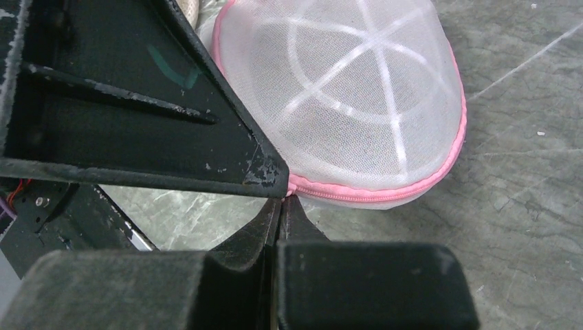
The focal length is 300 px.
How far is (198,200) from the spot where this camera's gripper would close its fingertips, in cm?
15.9

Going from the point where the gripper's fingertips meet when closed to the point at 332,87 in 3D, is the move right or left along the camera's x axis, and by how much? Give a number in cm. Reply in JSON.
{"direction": "right", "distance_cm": 2.3}

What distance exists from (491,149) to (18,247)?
481 mm

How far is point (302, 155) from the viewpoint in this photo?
0.454 ft

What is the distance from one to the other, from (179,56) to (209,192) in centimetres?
4.4

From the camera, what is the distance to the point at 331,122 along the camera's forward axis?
14.0cm

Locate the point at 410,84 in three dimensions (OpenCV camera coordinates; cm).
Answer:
(5.6, -3.9, 14.7)

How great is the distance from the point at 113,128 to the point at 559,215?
0.821 feet

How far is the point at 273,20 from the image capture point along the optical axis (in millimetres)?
153

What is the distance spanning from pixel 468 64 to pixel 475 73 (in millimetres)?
10

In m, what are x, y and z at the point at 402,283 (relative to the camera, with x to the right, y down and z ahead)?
(0.011, 0.012, 0.031)

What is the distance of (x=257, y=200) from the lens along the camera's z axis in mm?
261

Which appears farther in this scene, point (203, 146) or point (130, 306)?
point (203, 146)

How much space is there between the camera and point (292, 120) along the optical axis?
0.14 metres

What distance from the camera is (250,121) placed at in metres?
0.10

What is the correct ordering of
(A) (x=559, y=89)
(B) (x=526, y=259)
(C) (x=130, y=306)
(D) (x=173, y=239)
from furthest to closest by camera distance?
(D) (x=173, y=239), (A) (x=559, y=89), (B) (x=526, y=259), (C) (x=130, y=306)

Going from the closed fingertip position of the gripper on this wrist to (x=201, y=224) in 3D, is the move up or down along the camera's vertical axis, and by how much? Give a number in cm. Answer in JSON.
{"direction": "down", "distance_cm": 3.7}

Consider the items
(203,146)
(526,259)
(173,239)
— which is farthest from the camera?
(173,239)

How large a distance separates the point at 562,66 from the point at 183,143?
267 mm

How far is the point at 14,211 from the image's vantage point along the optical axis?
0.35 meters

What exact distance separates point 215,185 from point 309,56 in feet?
0.28

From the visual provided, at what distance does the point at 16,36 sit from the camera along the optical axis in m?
0.06

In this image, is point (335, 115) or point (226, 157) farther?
point (335, 115)

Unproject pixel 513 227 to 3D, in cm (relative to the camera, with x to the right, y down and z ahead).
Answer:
(14.5, 4.2, 19.7)

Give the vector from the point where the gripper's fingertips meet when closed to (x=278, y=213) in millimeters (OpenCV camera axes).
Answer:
(-1, 0, -35)

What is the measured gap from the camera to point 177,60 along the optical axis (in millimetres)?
92
